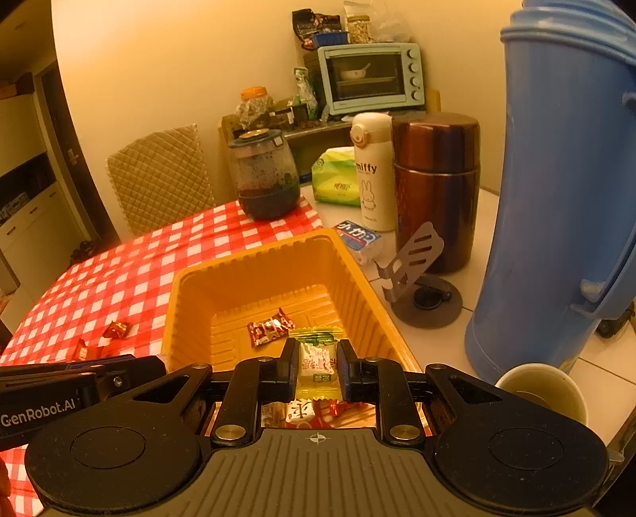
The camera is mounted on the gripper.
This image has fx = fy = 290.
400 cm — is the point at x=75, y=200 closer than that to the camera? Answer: Yes
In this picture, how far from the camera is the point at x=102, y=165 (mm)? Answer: 1120 mm
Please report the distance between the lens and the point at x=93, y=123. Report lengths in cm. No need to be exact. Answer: 99 cm
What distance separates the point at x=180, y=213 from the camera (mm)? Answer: 1162 mm
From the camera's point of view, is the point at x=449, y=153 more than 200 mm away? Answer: Yes
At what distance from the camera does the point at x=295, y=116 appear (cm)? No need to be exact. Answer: 105 cm
